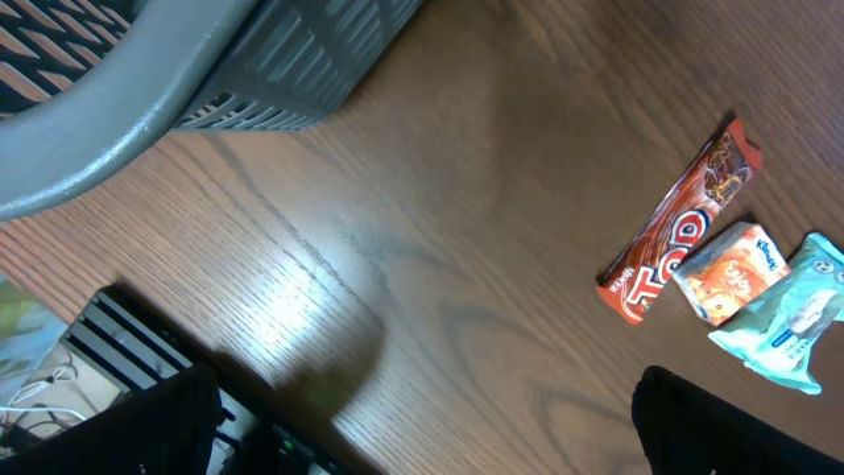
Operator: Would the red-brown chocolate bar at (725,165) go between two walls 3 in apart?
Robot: yep
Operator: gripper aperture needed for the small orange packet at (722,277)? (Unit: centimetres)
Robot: ~5.2 cm
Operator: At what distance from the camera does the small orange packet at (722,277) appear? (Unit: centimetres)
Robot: ~33.4 cm
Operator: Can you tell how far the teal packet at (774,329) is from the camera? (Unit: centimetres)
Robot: ~33.5 cm
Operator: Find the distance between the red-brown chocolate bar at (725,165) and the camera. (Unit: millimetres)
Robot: ~336 mm
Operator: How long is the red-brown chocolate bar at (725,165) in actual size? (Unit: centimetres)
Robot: ~17.0 cm
